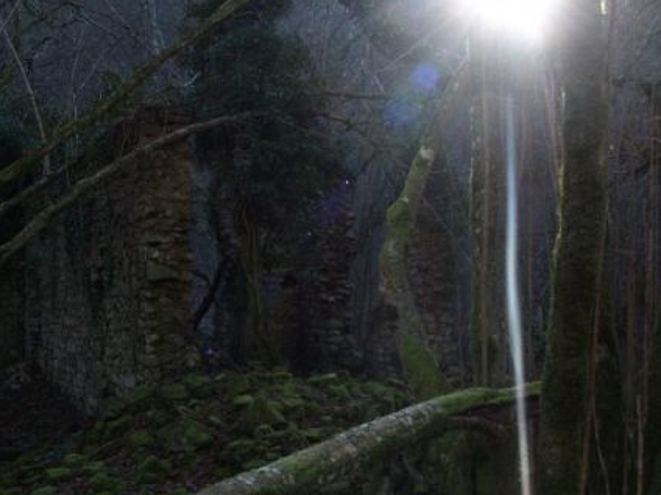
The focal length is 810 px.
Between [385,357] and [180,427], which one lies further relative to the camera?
[385,357]

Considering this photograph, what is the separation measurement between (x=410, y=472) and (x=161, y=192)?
512 centimetres

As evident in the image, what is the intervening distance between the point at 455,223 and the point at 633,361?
8.14 metres

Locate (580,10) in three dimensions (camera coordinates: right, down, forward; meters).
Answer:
(0.84, -0.80, 2.81)

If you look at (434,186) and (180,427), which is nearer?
(180,427)

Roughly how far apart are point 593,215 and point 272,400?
187 inches

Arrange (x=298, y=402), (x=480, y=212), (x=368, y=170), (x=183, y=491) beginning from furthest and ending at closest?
1. (x=368, y=170)
2. (x=298, y=402)
3. (x=183, y=491)
4. (x=480, y=212)

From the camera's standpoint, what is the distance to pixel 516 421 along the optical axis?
10.2ft

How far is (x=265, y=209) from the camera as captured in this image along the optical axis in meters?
10.3

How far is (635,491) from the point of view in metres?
3.13

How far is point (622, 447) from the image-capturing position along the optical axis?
3074 millimetres

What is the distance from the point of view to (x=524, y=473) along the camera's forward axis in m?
2.94

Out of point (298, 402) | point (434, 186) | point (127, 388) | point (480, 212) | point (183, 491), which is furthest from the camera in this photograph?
point (434, 186)

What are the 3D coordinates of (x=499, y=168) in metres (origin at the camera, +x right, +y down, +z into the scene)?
(0.75, -0.35, 3.63)

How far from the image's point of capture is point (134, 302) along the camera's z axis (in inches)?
350

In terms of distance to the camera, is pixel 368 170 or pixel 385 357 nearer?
pixel 385 357

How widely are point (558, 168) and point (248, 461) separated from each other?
384cm

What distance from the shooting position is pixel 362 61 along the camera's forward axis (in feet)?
54.5

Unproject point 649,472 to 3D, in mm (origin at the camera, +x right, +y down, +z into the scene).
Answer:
(1222, 865, 3138)

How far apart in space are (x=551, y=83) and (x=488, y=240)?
0.70 meters

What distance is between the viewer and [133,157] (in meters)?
7.75

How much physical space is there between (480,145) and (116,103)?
3.76m

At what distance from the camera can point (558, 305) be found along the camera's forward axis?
2873 mm
